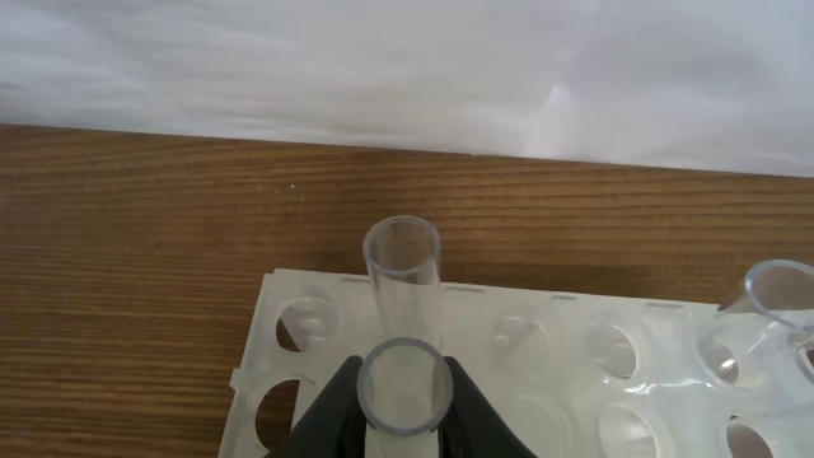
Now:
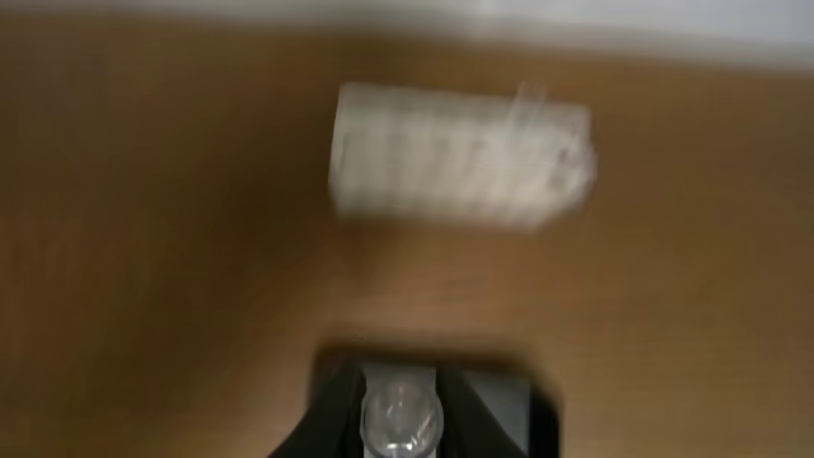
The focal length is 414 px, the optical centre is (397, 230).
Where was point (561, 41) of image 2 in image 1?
[652, 173]
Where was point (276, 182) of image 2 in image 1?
[179, 439]
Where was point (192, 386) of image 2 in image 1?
out of view
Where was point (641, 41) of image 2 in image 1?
[774, 168]
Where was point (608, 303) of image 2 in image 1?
out of view
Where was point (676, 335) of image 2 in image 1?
out of view
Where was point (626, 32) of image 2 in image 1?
[752, 156]
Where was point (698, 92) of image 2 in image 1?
out of view
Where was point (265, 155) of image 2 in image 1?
[168, 381]
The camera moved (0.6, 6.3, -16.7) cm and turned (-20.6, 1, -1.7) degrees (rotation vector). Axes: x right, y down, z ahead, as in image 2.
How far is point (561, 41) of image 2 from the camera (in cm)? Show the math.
Match in image 1: (652, 173)
Lens distortion: small
With the camera's turn undone = (652, 173) rotated by (20.6, -1, 1.7) degrees = (676, 16)
Disparity in x = 676 - 561 = 115 px
Pixels from centre = 676 - 397 = 279 px
Depth = (focal length * move right - pixels from centre * move ahead) / disparity = (414 * 0.6 - 279 * (-16.7)) / 115 = (248.4 - (-4659.3)) / 115 = 4907.7 / 115 = 42.7 cm
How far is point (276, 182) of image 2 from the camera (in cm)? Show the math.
Match in image 1: (179, 439)
Lens distortion: small
With the camera's turn undone = (179, 439) rotated by (20.6, -1, 1.7) degrees = (189, 270)
Disparity in y = 270 - 182 = 88 px
Pixels from centre = 270 - 230 = 40 px
Depth = (focal length * move down - pixels from centre * move ahead) / disparity = (414 * 6.3 - 40 * (-16.7)) / 88 = (2608.2 - (-668)) / 88 = 3276.2 / 88 = 37.2 cm
